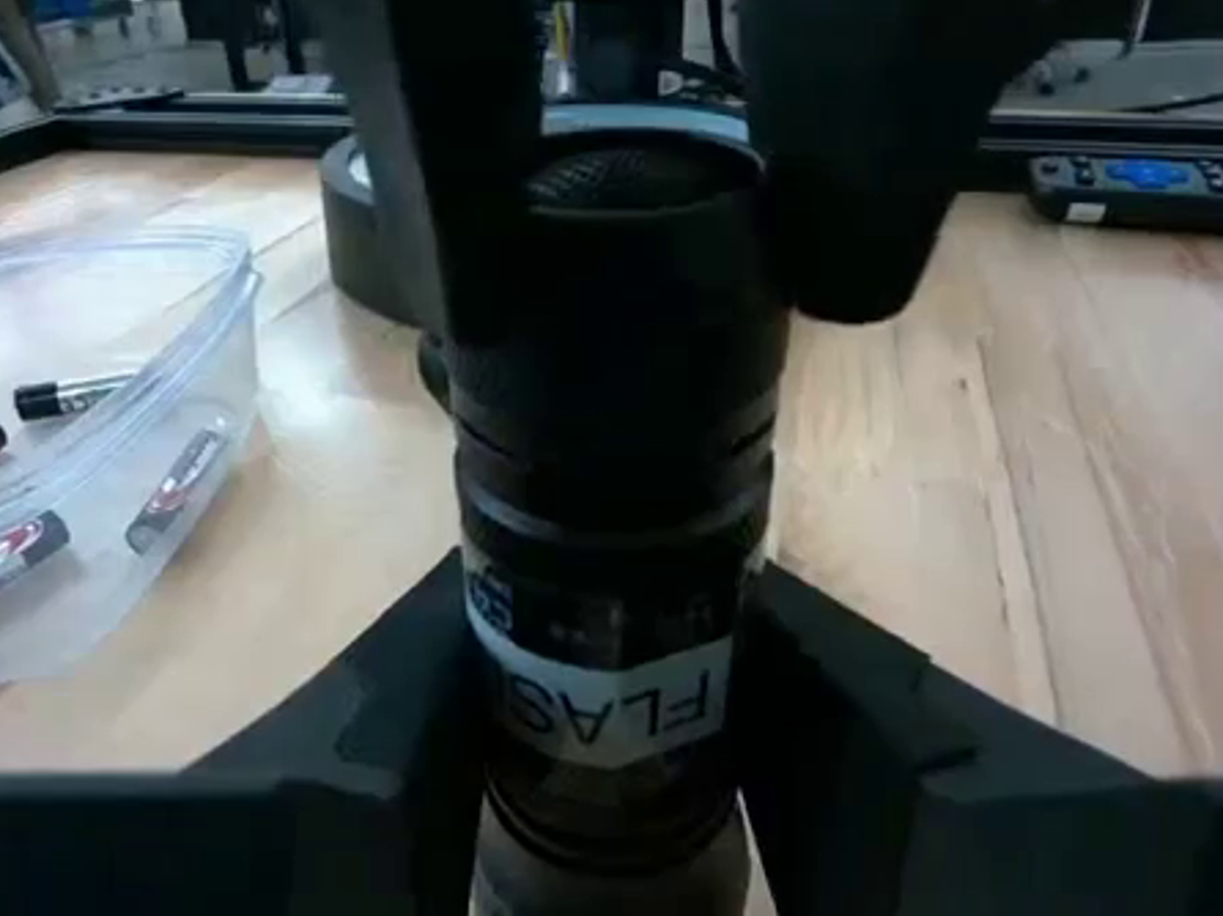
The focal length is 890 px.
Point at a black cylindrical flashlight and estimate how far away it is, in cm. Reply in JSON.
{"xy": [612, 404], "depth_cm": 6.4}
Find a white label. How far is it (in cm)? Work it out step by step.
Pixel: (601, 719)
Opposite edges: (501, 680), (726, 711)
Span in the image = sqrt((726 - 501)**2 + (711 - 680)**2) = 227 px
Physical span ~ 2.1 cm
Distance from the camera = focal length * physical span / span in the image = 890 * 2.1 / 227 = 8.2 cm
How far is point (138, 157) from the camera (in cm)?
53.1
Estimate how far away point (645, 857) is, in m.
0.08
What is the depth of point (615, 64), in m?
0.44
